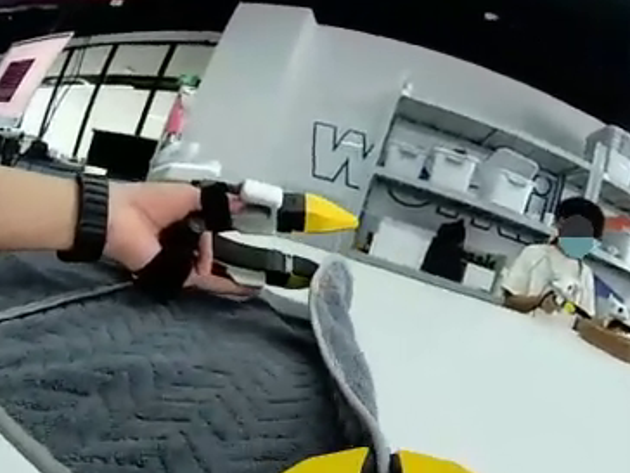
Query: Which is farther away in this picture, the point at 464,78 or the point at 161,23?
Result: The point at 161,23 is the more distant one.
Query: Which is farther away in this picture, the point at 167,78 or the point at 303,64?
Result: The point at 167,78 is the more distant one.
Query: Which is farther away in this picture, the point at 310,101 or the point at 170,243?
Result: The point at 310,101 is the more distant one.
Query: How far off is the point at 286,7 from the point at 464,78? Roughly is fine.
Result: They're about 5 feet apart.
Query: camera to the point at 286,7 distance pls
Roughly is fine.
Result: The point at 286,7 sits about 9 feet away.
